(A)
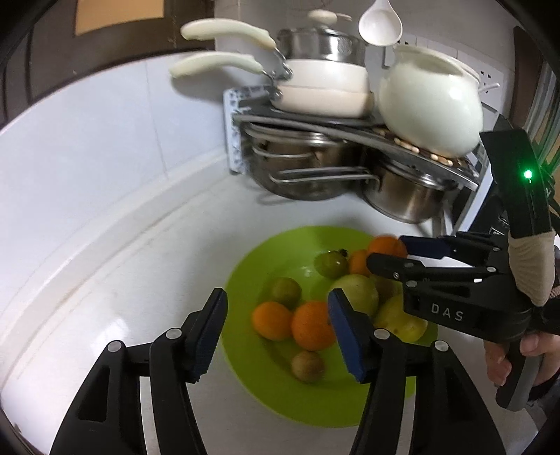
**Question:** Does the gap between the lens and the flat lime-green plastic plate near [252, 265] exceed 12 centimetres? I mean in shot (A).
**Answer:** Yes.

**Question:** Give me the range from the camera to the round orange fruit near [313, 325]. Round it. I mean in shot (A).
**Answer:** Roughly 15 centimetres from the viewpoint.

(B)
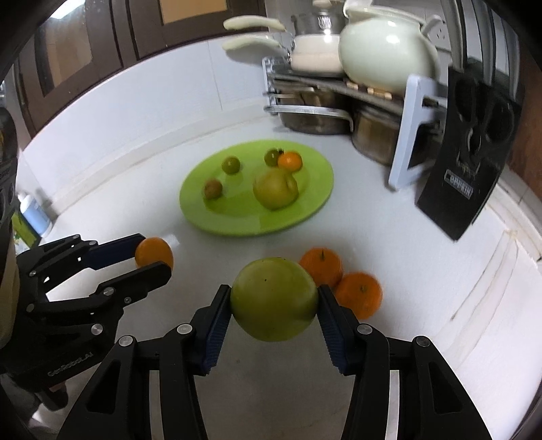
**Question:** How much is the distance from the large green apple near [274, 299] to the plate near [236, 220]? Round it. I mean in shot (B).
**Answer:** Straight line: 16 centimetres.

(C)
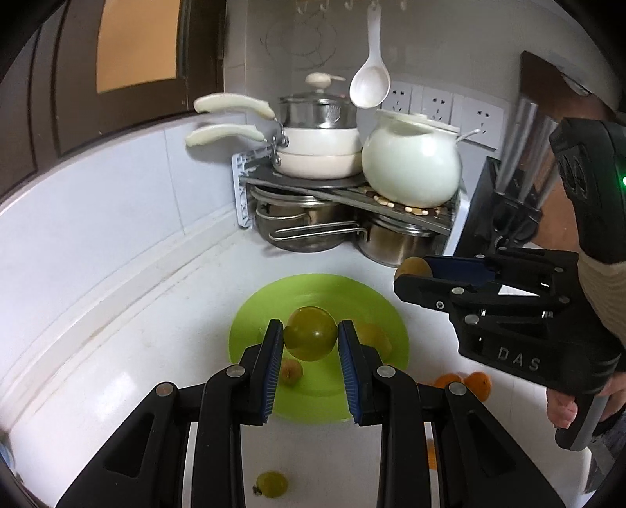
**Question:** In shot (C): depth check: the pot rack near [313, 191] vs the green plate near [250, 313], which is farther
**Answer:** The pot rack sits farther back.

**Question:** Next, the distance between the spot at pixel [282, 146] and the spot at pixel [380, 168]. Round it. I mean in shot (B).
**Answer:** My estimate is 17 centimetres.

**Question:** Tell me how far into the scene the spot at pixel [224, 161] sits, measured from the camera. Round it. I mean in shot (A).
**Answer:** Estimated at 38 centimetres.

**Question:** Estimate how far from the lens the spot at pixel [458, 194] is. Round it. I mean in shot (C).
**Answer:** 28 centimetres.

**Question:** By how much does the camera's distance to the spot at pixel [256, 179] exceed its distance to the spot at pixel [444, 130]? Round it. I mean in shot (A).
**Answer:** The gap is 21 centimetres.

